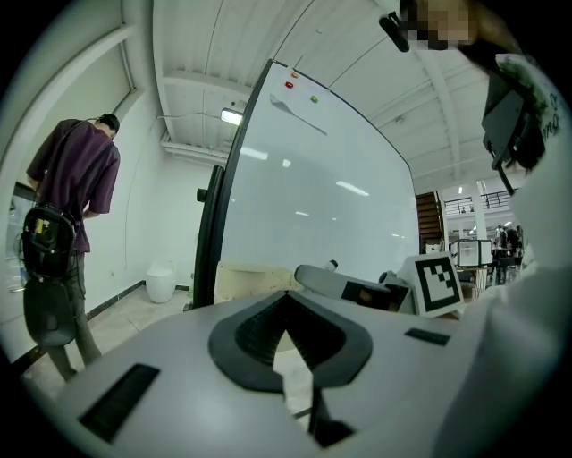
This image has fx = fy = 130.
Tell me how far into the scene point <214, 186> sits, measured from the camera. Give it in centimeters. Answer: 21.1 centimetres.
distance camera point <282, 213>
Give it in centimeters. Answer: 28.2 centimetres.
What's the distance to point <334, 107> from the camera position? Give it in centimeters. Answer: 42.6 centimetres.
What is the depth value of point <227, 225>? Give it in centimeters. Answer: 22.9 centimetres.
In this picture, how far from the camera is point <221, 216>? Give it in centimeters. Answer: 22.0 centimetres.
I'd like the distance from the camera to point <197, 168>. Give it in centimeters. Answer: 233.8 centimetres.
